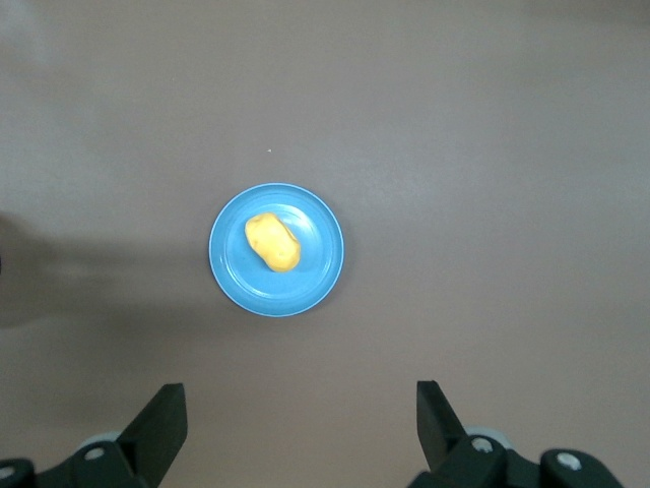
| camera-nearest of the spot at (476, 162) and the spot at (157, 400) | spot at (157, 400) |
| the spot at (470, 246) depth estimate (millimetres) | 609 |
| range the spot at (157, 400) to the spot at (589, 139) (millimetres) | 695 |
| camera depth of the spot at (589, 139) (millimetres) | 603 |
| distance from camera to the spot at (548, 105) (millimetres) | 596 |
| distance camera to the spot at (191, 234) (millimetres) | 590 |
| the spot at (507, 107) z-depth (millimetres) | 594 |
